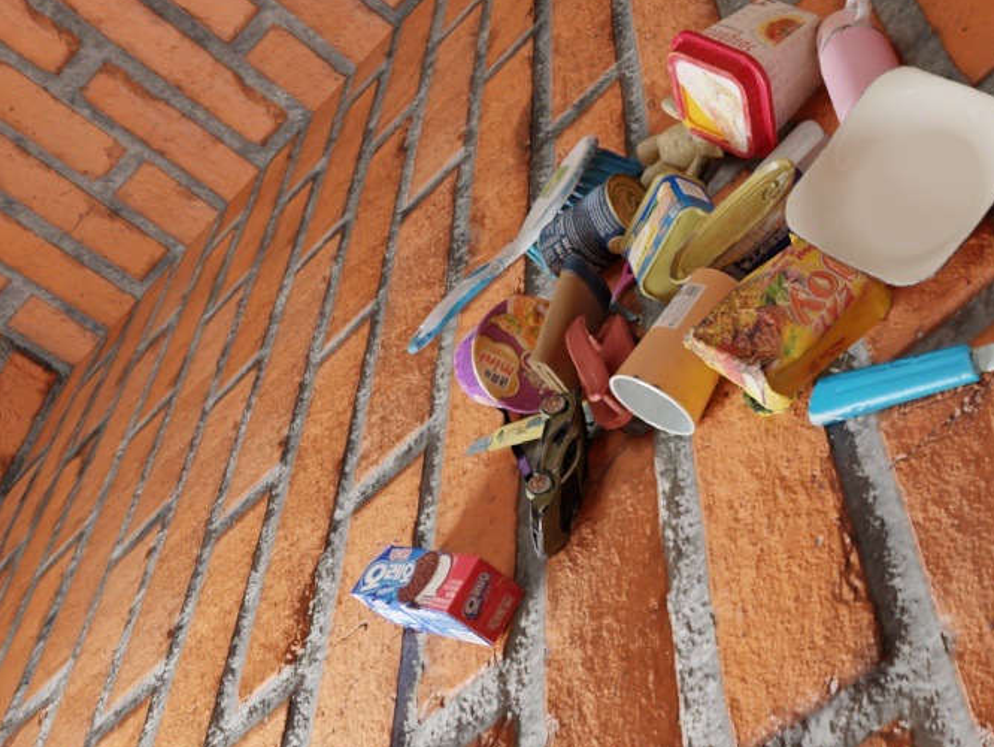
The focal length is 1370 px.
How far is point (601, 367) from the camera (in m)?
1.158
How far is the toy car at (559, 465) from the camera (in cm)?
115.3
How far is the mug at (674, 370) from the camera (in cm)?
111.5
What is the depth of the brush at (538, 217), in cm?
145.5
